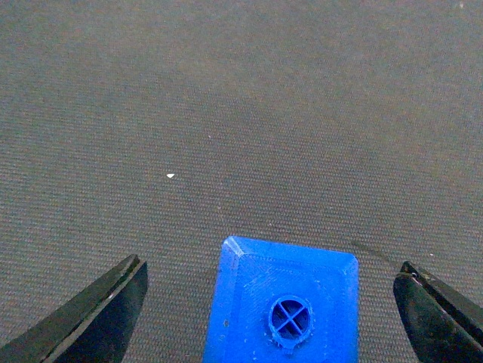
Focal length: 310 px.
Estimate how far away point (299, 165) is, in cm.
18.5
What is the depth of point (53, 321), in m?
0.069
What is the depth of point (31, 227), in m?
0.162
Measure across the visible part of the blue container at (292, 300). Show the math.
True span ≈ 4.5 cm
Edge pixels: (213, 299), (357, 301)
Span in the image = sqrt((357 - 213)^2 + (301 - 299)^2) = 144 px
